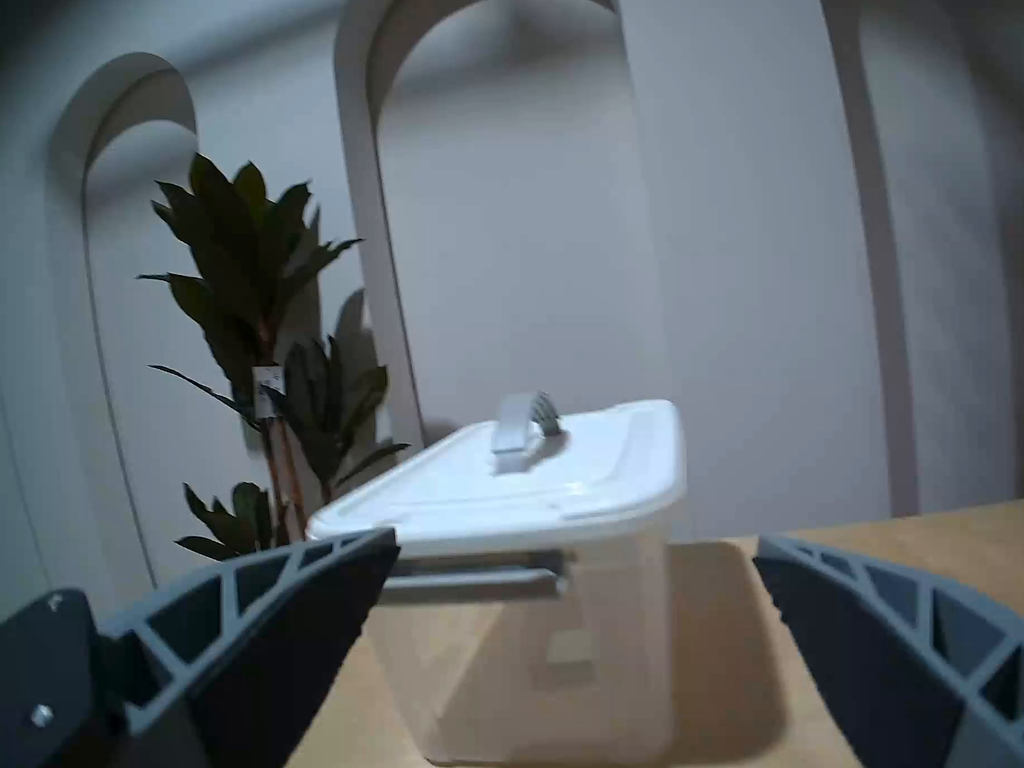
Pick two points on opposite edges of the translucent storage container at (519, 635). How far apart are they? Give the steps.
Physical size ≈ 21.2 cm
Edge pixels: (496, 421), (496, 763)
Apparent size = 763 - 421 = 342 px
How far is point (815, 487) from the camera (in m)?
1.364
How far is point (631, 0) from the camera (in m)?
1.294
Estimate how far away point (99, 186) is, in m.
1.788
